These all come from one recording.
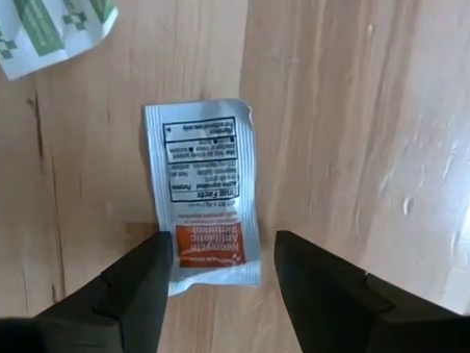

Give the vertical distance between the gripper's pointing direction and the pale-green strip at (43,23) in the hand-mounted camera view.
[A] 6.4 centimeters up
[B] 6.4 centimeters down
A
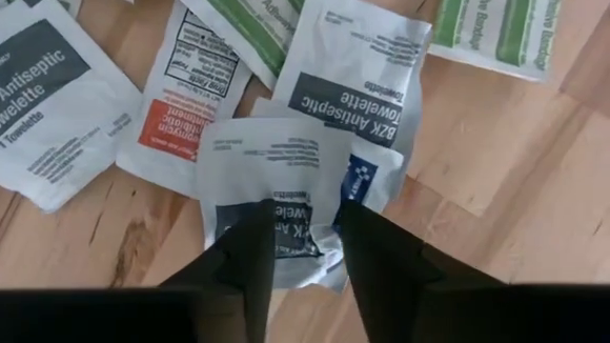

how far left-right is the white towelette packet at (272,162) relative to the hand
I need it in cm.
1.2 centimeters to the left
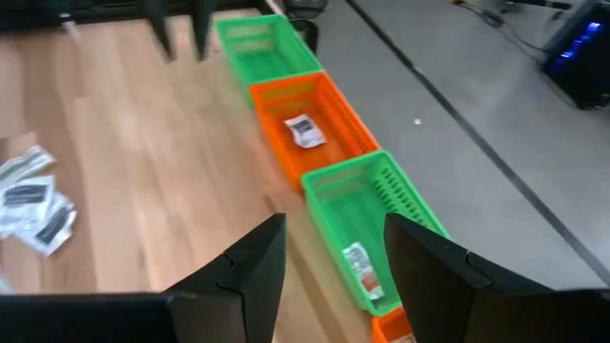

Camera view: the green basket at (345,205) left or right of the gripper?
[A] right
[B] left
A
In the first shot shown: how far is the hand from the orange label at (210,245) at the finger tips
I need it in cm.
0.6 centimeters
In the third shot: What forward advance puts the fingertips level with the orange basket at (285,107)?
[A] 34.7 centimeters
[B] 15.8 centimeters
A
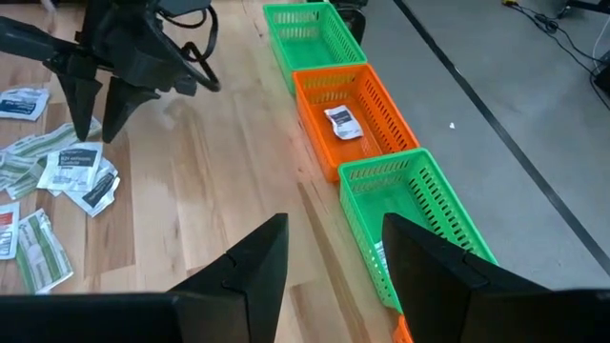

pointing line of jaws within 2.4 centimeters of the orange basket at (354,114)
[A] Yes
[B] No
B
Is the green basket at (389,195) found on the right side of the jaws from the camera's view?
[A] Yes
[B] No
A
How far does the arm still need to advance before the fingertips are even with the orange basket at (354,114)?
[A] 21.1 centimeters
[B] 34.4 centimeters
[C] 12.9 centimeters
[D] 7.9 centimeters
B
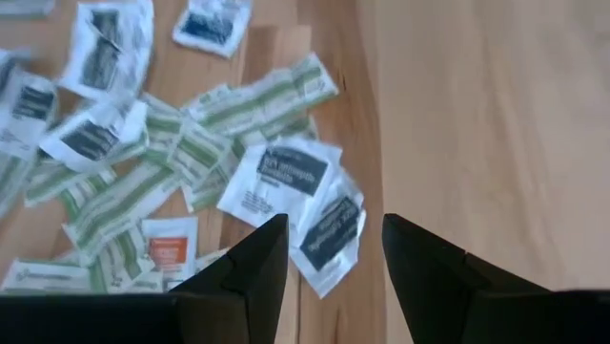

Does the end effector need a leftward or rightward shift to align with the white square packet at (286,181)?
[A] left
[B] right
A
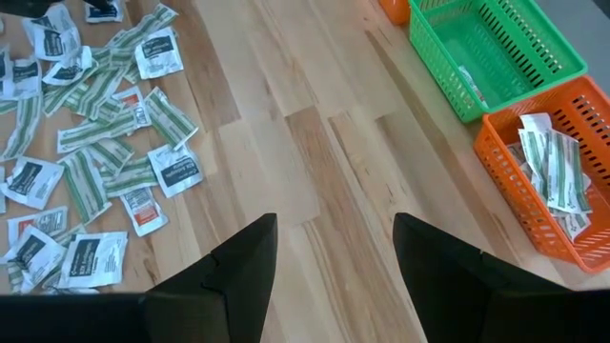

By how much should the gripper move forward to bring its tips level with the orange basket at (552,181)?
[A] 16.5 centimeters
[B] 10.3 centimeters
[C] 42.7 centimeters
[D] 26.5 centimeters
A
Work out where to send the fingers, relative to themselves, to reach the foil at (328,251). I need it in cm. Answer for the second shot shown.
0.4 centimeters to the right, 0.7 centimeters down, 1.2 centimeters back
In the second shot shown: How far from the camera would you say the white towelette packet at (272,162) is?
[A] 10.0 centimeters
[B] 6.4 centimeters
A
